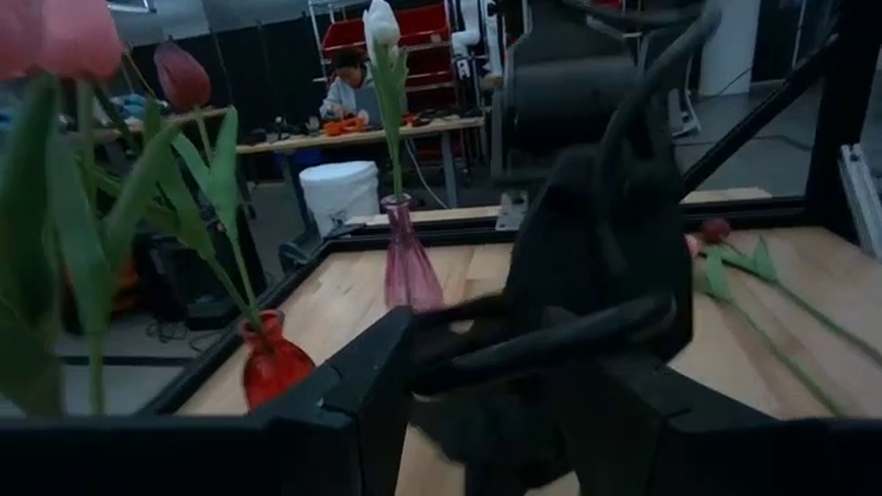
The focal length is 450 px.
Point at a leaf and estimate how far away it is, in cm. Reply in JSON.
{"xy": [29, 277], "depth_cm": 13.2}
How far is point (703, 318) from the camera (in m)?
0.446
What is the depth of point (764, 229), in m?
0.616
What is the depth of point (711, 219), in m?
0.620
